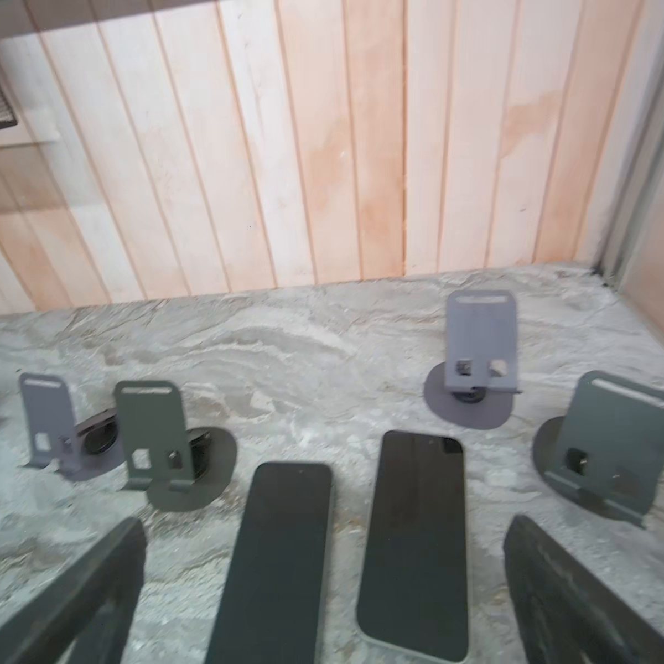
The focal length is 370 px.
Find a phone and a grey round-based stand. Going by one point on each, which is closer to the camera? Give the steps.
Phone: pixel (413, 579), depth ≈ 24.9 cm
Grey round-based stand: pixel (487, 413), depth ≈ 34.8 cm
Depths: 24.9 < 34.8
Closer to the camera: phone
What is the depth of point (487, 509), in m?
0.283
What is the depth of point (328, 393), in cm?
39.3
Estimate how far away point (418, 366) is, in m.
0.406
